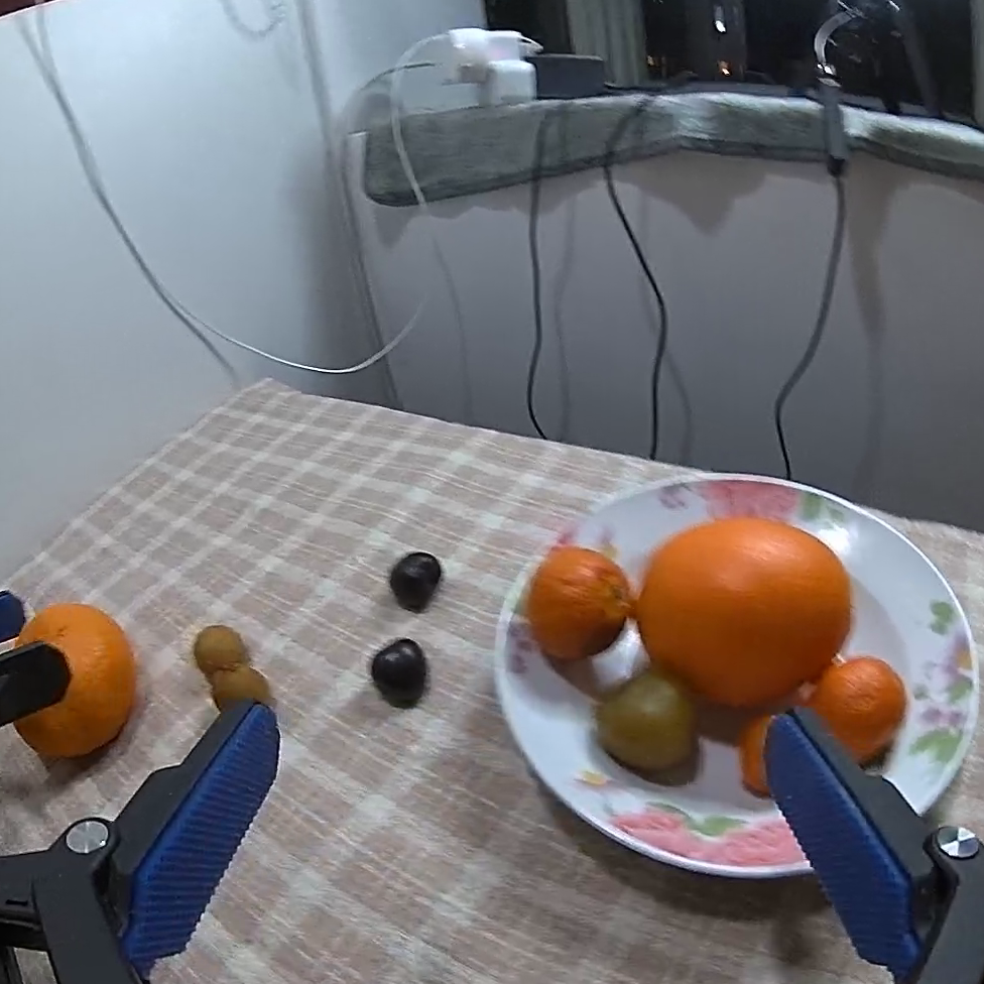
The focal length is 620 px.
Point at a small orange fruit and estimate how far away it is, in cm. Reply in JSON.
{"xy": [581, 602], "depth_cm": 20.1}
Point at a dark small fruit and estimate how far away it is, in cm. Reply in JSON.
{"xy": [396, 665], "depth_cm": 23.7}
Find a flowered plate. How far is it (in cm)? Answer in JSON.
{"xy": [704, 825], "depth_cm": 16.5}
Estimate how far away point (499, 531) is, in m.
0.315
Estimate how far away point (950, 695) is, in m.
0.172
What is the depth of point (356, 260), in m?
0.584
